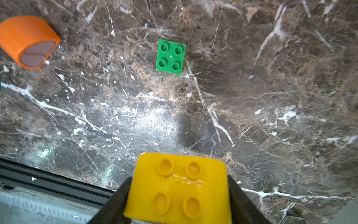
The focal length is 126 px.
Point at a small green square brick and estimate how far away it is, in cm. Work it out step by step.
Pixel: (170, 56)
Edge pixels: (157, 54), (184, 60)
Span in the image = sqrt((184 - 157)^2 + (60 - 54)^2) = 28 px
True span: about 3.2 cm
Distance from the camera = focal length * true span / span in the image = 126 * 3.2 / 28 = 14.4 cm
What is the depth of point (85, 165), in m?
0.26
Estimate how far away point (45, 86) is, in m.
0.21
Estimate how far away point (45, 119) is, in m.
0.23
